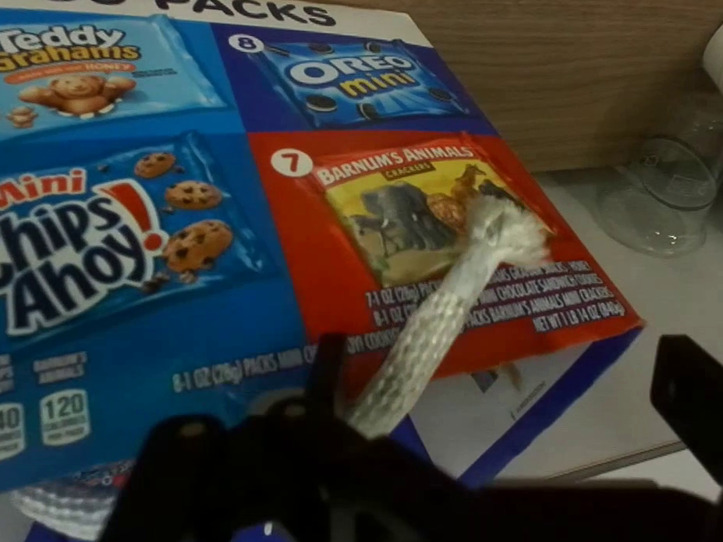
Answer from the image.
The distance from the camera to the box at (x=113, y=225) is 16.6 centimeters.
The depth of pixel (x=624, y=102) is 43.8 centimeters.
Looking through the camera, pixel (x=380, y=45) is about 28.4 centimeters away.
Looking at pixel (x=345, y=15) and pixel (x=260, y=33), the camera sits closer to pixel (x=260, y=33).
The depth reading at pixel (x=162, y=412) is 13.5 centimeters.
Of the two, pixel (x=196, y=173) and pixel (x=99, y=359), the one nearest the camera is pixel (x=99, y=359).
